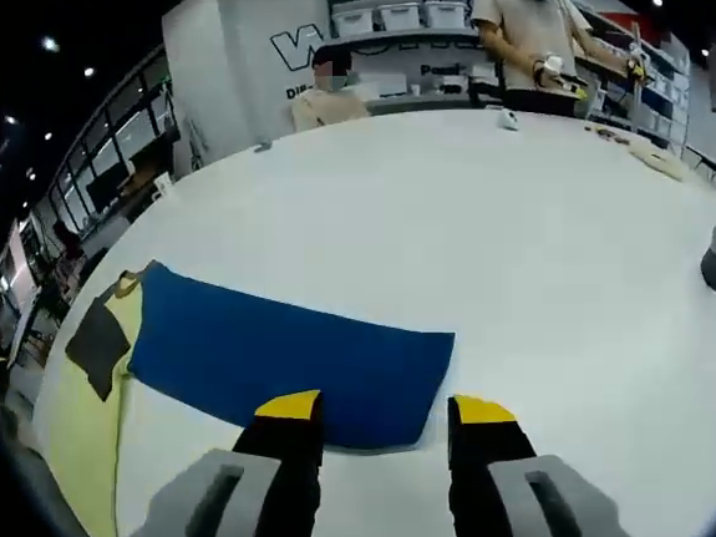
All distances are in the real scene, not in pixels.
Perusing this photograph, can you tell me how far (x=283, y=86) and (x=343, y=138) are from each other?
2.14 m

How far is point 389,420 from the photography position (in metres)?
0.13

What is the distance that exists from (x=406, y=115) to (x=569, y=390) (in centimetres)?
93.6

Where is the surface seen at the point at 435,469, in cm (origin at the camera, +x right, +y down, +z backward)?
(4.0, 10.9, -10.7)

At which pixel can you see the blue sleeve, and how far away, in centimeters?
[289, 358], 18.3 centimeters

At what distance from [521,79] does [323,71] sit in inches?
40.06

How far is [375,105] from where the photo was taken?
65.52 inches

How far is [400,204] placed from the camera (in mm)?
315

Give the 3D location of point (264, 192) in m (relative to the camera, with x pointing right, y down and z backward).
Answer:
(-0.179, -0.145, -0.466)

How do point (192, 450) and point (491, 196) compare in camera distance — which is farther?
point (491, 196)

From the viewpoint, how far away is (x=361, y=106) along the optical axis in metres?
1.36

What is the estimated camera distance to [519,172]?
333 millimetres

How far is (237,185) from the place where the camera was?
569 mm

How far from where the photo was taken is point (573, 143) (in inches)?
16.92

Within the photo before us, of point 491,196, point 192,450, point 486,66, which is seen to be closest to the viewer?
point 192,450

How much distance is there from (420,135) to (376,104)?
141.4 centimetres

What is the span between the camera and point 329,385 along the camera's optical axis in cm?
16.0

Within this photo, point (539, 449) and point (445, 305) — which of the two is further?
point (445, 305)
